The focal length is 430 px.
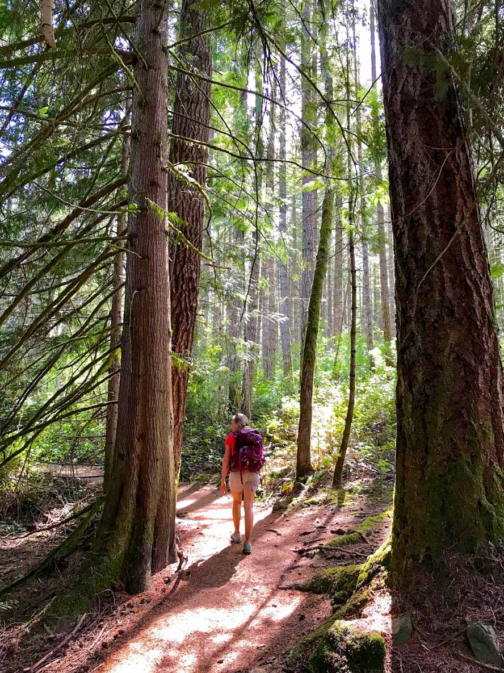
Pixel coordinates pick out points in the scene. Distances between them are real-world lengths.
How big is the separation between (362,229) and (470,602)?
5485mm

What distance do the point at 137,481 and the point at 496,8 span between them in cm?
492

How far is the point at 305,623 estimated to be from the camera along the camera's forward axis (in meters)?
3.48

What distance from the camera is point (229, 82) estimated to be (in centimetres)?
791

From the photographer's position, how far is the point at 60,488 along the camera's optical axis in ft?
28.0

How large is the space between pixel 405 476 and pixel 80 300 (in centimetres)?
912

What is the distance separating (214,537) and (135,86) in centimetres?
586

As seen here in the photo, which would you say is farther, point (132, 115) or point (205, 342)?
point (205, 342)

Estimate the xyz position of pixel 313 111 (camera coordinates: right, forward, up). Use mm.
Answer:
(735, 5181, 2714)

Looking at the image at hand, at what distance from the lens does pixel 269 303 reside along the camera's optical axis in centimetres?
2708

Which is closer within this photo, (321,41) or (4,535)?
(321,41)

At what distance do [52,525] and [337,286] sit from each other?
54.5ft

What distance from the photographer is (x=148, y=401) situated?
15.5ft

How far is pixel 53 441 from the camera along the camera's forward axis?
8803mm

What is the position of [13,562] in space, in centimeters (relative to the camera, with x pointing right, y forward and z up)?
(-333, 602, -316)

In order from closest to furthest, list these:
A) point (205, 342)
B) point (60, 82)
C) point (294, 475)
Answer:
point (60, 82) < point (294, 475) < point (205, 342)

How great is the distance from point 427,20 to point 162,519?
16.8ft

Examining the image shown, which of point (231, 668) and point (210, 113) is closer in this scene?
point (231, 668)

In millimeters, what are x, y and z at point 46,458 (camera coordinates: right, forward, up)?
(-4588, 9615, -2728)

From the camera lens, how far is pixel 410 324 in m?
3.03

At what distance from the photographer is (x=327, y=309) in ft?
115

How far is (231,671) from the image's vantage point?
3077mm

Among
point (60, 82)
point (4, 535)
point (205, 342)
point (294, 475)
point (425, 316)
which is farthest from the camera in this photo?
point (205, 342)
